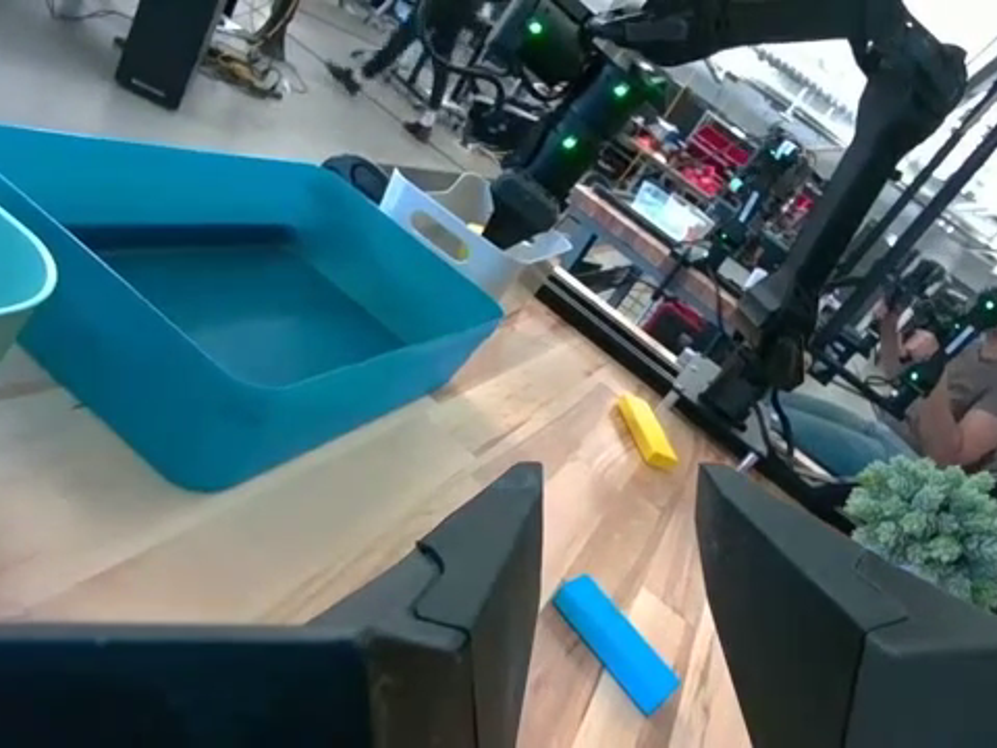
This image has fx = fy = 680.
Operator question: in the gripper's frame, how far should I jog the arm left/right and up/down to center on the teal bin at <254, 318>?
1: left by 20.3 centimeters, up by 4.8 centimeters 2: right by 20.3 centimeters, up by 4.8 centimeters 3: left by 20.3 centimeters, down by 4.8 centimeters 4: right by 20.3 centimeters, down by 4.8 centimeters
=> 3
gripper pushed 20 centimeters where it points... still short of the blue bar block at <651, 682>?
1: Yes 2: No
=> 2
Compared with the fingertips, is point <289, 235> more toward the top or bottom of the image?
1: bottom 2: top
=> 2
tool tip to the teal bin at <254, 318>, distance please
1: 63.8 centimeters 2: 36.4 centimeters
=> 2
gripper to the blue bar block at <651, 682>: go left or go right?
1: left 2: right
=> 2
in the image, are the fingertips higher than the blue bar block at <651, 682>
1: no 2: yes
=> 2
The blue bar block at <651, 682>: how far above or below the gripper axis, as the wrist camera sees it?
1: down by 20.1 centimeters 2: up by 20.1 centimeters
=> 1
